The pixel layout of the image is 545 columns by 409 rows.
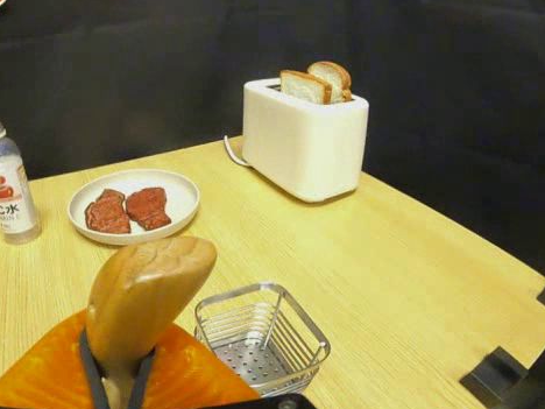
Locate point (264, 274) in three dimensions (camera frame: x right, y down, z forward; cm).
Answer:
(-0.4, 9.1, 43.2)

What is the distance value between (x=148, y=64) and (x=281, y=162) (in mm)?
357

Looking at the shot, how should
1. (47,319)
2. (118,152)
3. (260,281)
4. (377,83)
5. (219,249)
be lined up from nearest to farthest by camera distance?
(47,319)
(260,281)
(219,249)
(118,152)
(377,83)

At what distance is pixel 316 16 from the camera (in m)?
0.826

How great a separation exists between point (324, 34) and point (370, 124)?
27.7cm

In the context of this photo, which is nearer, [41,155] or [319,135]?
[319,135]

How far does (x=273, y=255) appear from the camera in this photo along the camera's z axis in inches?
18.13

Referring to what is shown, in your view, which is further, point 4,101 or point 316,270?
point 4,101

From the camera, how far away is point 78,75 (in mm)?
583

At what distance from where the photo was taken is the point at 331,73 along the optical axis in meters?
0.516

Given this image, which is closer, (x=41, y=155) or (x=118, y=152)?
(x=41, y=155)

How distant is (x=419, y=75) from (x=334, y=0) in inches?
12.18

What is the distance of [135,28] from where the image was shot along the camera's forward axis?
60.2 cm

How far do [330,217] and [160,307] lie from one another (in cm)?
45.1

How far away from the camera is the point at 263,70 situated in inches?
32.19

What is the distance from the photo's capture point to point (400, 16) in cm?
74.2

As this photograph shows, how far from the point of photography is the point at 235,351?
0.319m

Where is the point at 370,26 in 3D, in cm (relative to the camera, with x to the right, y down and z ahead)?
(28.4, -45.5, 80.4)

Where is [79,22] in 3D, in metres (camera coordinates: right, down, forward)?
(-0.328, -0.377, 0.532)

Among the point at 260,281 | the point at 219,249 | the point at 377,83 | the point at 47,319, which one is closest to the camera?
the point at 47,319

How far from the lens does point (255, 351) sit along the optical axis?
32.1 cm

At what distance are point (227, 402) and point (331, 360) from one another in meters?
0.266

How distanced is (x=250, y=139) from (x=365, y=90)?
43.3 centimetres
